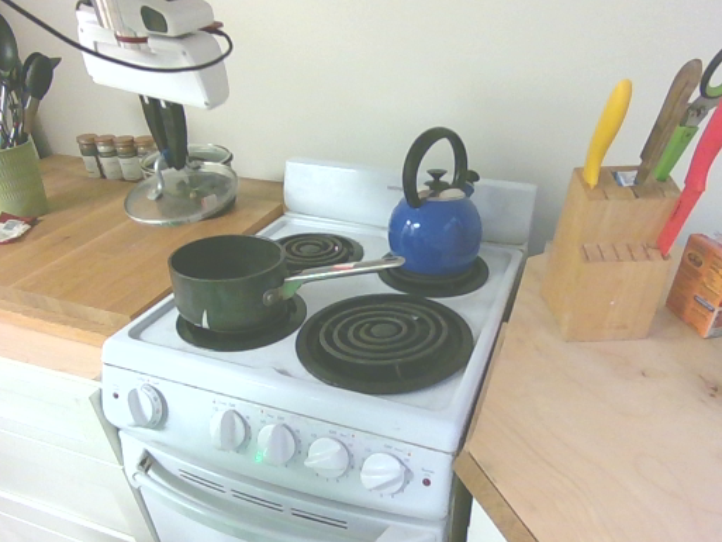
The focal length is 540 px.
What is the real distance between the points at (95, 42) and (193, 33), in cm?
15.2
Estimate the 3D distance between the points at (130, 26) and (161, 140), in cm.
14.8
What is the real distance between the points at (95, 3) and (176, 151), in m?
0.18
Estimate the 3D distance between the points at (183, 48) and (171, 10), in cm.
3.6
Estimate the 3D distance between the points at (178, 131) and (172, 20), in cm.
15.6
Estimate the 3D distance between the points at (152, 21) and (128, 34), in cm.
5.0
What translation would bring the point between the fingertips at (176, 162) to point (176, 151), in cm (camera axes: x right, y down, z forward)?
0.9, -0.8, -2.4
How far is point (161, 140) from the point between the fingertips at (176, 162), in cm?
3.6
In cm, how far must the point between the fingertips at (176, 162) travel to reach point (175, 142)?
3.8
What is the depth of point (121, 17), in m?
0.58
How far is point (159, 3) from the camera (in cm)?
57.0
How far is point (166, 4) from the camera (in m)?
0.57
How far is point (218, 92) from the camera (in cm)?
62.8
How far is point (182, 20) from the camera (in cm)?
57.0
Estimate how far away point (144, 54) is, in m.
0.63
